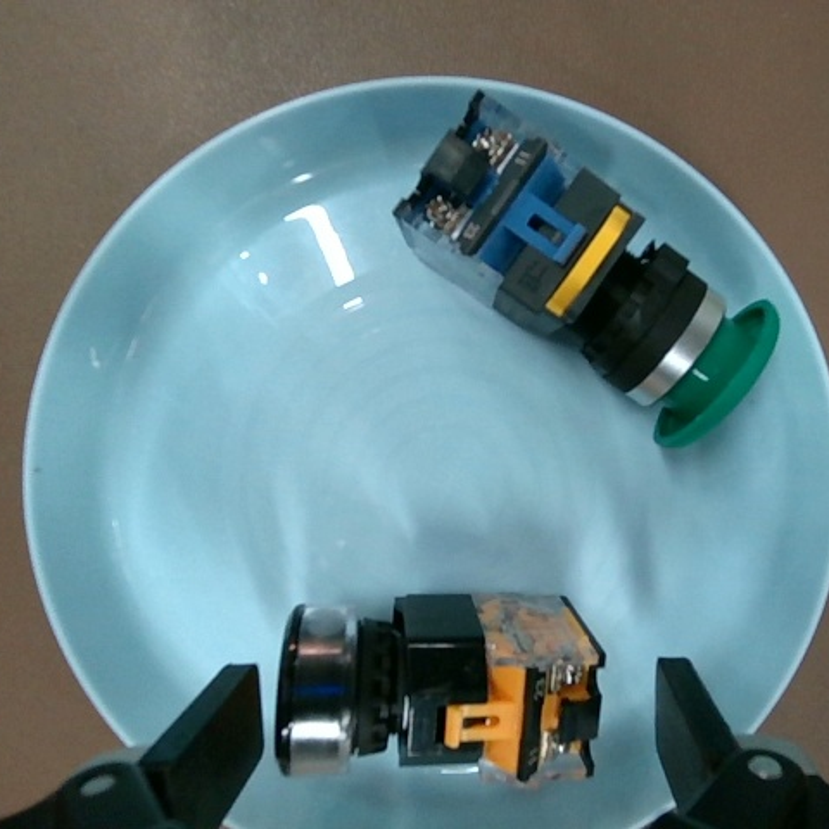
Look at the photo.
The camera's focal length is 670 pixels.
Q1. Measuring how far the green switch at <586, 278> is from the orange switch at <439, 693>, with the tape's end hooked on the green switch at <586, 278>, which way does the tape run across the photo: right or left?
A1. left

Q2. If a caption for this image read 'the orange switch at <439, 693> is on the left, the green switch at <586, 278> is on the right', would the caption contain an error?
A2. no

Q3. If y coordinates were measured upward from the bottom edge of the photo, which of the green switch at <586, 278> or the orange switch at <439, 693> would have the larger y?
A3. the green switch

